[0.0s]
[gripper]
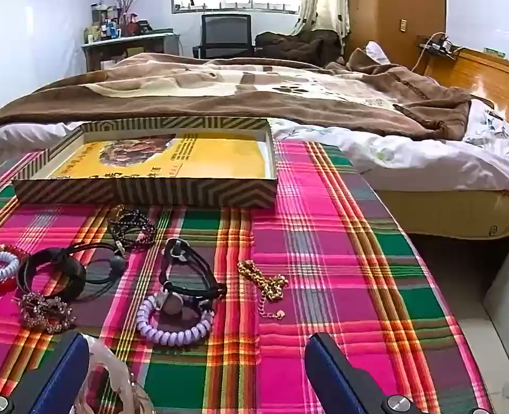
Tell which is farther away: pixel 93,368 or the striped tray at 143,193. Looks like the striped tray at 143,193.
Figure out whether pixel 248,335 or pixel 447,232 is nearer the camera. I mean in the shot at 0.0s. Should be pixel 248,335.
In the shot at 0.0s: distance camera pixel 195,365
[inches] Its depth is about 7.2 inches.
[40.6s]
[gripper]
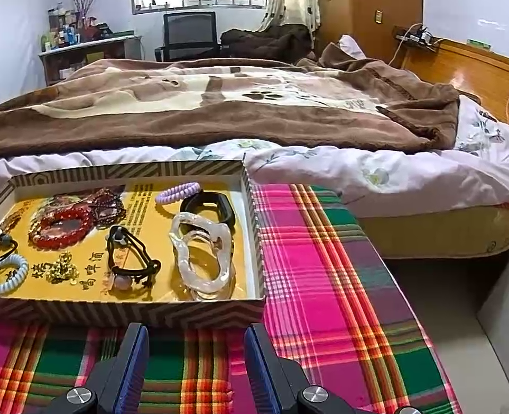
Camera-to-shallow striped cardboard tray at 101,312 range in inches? Estimated at 8.1 inches.
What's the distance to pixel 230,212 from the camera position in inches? Somewhere near 13.1 inches.
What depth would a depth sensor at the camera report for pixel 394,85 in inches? 53.2 inches or so.
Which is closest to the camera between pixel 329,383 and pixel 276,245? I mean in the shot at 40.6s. Pixel 329,383, it seems.
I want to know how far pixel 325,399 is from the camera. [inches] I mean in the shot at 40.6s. I'd estimate 2.9 inches.
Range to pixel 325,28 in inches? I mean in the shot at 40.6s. It's 88.4 inches away.
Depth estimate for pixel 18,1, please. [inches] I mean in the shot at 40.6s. It's 61.4 inches away.
